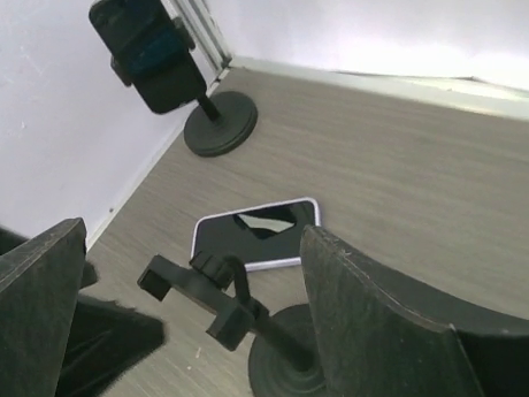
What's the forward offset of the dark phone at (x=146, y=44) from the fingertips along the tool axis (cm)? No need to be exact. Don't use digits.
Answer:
thirty-four centimetres
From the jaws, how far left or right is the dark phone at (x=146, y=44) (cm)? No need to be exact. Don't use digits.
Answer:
left: six centimetres
